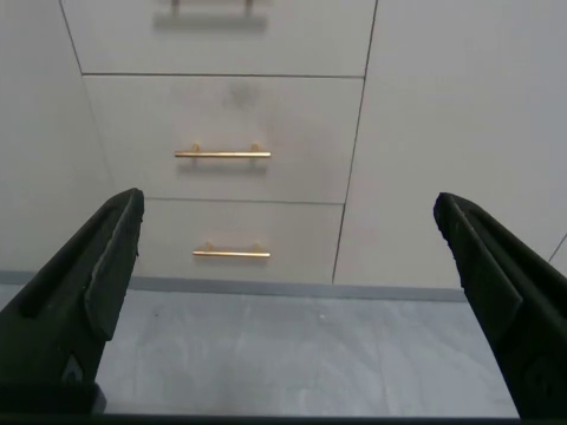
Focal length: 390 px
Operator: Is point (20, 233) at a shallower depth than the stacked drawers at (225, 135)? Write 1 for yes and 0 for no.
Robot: 0
